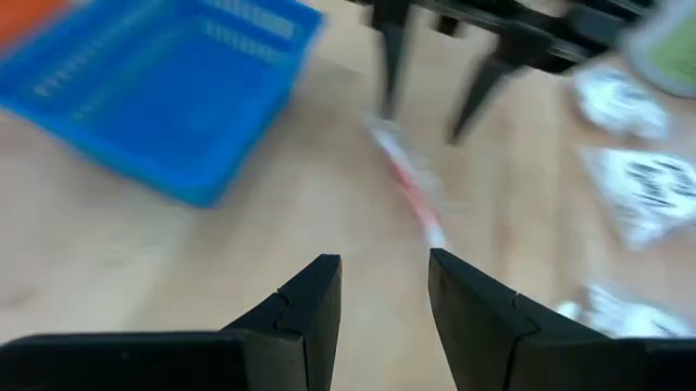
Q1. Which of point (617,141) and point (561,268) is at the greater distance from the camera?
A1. point (617,141)

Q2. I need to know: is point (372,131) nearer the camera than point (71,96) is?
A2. no

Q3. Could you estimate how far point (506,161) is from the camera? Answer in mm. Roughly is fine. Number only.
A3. 285

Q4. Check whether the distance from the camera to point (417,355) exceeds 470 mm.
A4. no

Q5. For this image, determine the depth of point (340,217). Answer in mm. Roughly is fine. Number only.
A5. 227

